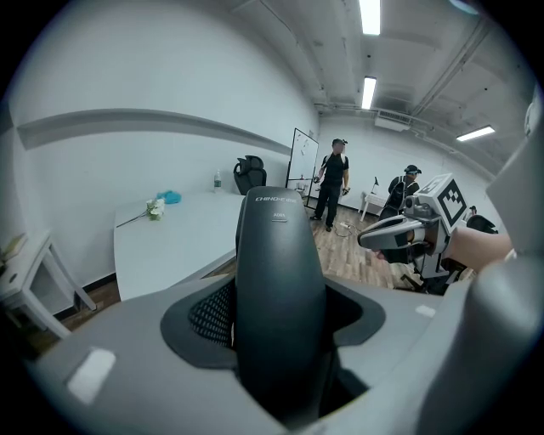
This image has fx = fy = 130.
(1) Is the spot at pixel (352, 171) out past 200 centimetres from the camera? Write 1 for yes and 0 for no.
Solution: 1
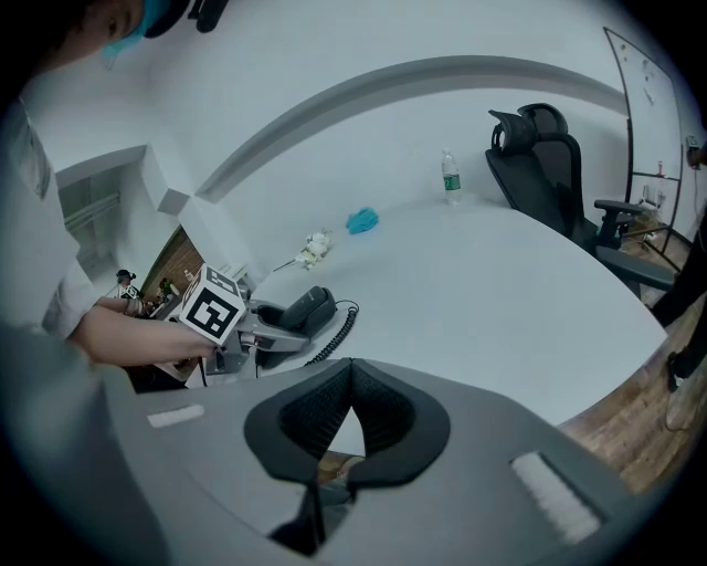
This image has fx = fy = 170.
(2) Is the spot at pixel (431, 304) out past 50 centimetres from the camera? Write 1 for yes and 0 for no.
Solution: 0
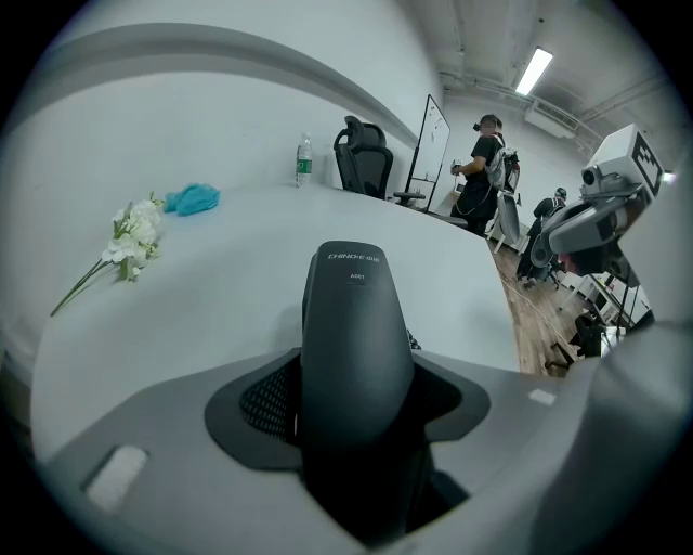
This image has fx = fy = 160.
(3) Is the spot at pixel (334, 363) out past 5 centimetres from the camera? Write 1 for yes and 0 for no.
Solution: 1
